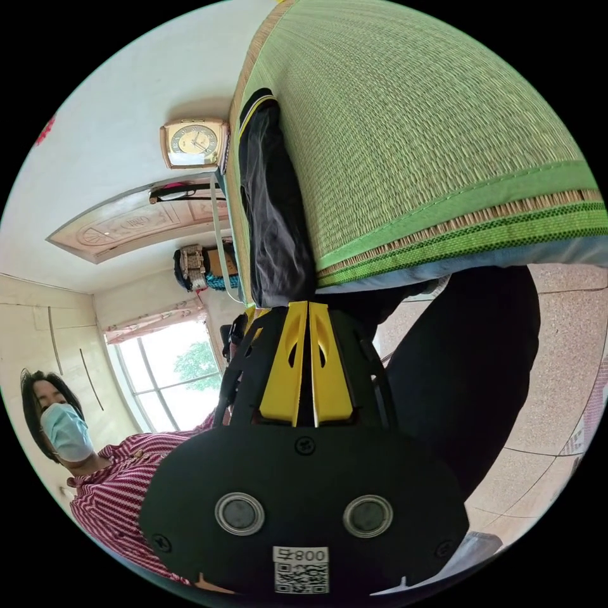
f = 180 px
### Need depth of the spot at pixel (405, 264) from the camera. I need it in mm. Roughly is fine. Answer in JSON.
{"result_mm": 107}

### How far into the scene is the spot at pixel (300, 273), counting from the camera in mm? Roughly is fine. Answer in JSON.
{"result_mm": 208}

### Camera-wise, the spot at pixel (331, 185) or the spot at pixel (359, 177), which is closer? Answer in JSON.
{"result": "spot at pixel (359, 177)"}

### So how far away from us is the spot at pixel (181, 314) in this picture in mm? Roughly is fine. Answer in JSON.
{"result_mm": 2219}

### depth of the spot at pixel (216, 298)
I need it in mm. Roughly is fine. Answer in JSON.
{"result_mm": 2500}

### How much distance separates the camera from the spot at pixel (203, 323) in mm? Roughly is fine. Answer in JSON.
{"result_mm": 2512}

